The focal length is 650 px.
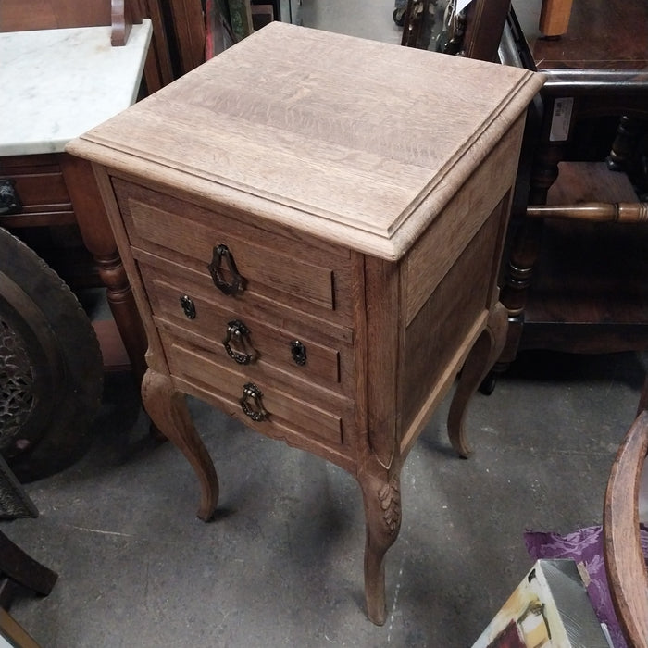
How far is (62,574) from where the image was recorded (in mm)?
1189

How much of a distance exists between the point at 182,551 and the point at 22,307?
53 cm

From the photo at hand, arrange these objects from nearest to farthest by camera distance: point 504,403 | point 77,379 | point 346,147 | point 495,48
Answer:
point 346,147, point 495,48, point 77,379, point 504,403

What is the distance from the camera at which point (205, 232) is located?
2.34 ft

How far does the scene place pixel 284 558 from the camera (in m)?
1.19

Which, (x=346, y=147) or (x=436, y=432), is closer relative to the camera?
(x=346, y=147)

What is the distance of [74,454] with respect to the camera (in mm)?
1306

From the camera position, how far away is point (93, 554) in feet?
3.99

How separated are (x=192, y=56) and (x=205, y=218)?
80cm

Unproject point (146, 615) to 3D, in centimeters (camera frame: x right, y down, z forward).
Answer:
(-31, 50, 113)

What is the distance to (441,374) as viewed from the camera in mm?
922

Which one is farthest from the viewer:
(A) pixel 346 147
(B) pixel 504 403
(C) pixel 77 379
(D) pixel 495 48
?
(B) pixel 504 403

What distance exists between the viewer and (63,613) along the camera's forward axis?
1.14 metres

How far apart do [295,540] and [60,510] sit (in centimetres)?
48

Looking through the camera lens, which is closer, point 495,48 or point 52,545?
point 495,48

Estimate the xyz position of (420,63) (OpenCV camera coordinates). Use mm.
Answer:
(126, -340, 848)

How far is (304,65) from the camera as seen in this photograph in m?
0.86

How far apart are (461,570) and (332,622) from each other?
0.25m

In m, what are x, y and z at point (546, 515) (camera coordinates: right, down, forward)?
(0.42, 0.36, 1.23)

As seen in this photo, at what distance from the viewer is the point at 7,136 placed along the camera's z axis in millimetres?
961

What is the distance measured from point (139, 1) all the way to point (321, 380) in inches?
34.7

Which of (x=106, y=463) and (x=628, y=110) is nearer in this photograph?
(x=628, y=110)

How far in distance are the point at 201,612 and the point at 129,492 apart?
1.00 feet
